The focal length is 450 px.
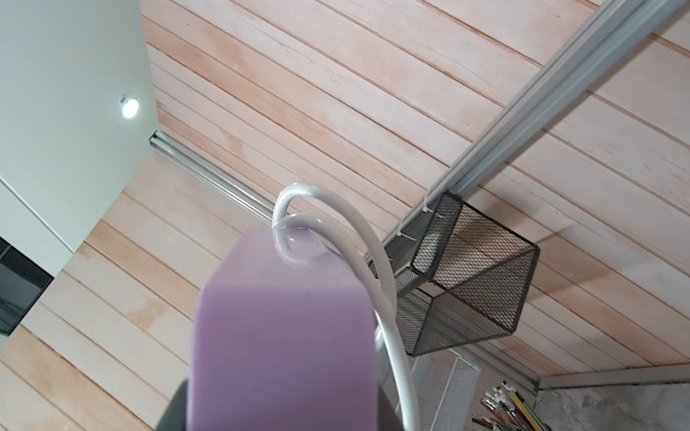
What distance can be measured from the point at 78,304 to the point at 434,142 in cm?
75.5

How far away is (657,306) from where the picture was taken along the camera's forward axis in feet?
2.167

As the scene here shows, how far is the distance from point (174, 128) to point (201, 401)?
3.219 ft

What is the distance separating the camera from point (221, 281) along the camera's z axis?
8.3cm

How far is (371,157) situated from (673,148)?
35.2 cm

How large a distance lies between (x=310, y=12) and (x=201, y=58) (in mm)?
266

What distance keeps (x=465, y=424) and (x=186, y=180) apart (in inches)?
27.44

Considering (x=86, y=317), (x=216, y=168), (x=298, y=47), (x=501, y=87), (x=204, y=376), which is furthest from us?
(x=216, y=168)

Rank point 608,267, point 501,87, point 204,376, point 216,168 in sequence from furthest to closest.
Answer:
point 216,168 → point 608,267 → point 501,87 → point 204,376

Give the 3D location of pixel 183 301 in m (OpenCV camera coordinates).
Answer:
(-0.336, 0.161, 0.919)

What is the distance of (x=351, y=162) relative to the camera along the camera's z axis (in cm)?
73.7

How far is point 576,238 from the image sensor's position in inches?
24.96

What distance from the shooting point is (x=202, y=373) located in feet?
0.259

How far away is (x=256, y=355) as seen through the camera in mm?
81

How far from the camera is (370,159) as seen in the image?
704 millimetres

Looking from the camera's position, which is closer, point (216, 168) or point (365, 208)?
point (365, 208)

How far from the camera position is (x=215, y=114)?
0.830 meters

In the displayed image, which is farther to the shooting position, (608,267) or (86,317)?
(86,317)

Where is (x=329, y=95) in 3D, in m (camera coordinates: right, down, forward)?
(-0.026, -0.163, 0.635)

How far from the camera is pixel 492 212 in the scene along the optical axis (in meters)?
0.678

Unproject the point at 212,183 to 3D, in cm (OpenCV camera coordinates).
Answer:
(-30.5, -6.9, 99.2)

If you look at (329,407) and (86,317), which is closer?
(329,407)

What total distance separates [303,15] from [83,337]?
726 millimetres
